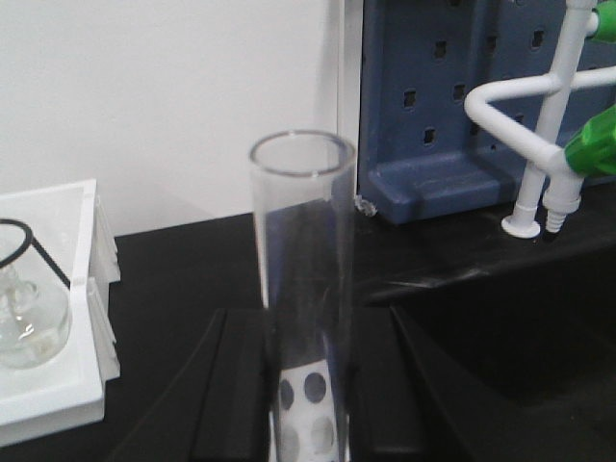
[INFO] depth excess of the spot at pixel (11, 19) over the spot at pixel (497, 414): 38.9 cm
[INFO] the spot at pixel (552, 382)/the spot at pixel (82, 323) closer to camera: the spot at pixel (82, 323)
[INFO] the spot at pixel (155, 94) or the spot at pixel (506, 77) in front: the spot at pixel (155, 94)
